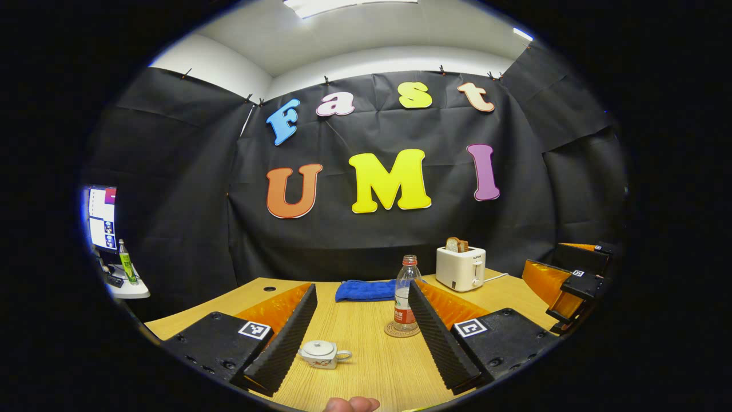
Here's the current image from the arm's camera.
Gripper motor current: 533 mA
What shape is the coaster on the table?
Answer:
The coaster is round.
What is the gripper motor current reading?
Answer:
533 mA
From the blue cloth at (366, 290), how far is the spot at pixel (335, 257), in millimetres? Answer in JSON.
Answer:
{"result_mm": 235}
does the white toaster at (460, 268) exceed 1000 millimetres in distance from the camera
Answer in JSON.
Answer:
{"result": false}
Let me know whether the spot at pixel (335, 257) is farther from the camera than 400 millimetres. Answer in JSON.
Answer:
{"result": true}
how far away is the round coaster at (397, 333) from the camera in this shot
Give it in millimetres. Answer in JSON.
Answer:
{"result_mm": 324}
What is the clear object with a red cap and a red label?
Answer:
It is a plastic drink bottle.
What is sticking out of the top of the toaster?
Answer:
Slices of bread
